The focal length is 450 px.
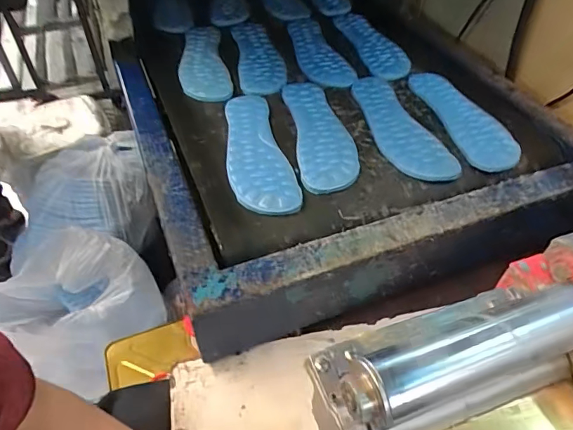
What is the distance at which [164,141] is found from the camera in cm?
61.7

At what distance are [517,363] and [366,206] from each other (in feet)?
1.032

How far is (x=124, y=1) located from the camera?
0.703 meters

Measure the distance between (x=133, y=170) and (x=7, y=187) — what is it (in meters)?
0.667

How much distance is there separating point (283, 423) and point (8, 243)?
1.259 m

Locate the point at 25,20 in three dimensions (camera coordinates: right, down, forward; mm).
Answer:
(-984, -732, 1704)

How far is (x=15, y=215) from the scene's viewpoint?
143.2 cm

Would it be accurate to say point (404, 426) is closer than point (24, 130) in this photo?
Yes

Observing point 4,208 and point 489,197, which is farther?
point 4,208

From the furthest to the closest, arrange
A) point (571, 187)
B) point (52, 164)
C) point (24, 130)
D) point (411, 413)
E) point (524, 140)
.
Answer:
point (24, 130), point (52, 164), point (524, 140), point (571, 187), point (411, 413)

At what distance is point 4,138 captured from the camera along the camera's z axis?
4.054ft

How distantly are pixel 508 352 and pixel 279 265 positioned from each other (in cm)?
25.5

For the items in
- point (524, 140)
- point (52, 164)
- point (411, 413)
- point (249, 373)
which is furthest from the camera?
point (52, 164)

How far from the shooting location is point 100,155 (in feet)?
3.435

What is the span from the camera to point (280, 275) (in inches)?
18.51

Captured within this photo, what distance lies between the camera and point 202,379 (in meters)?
0.507

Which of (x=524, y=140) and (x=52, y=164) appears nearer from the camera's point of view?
(x=524, y=140)

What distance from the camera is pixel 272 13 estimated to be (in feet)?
2.942

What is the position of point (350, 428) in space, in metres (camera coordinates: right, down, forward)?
(0.038, 0.127, 0.267)

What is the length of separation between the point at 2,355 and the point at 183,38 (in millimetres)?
673

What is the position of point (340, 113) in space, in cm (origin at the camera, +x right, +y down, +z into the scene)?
(8.5, -15.8, 70.3)

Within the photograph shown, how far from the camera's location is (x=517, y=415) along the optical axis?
0.283 meters

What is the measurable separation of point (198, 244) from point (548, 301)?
336 millimetres
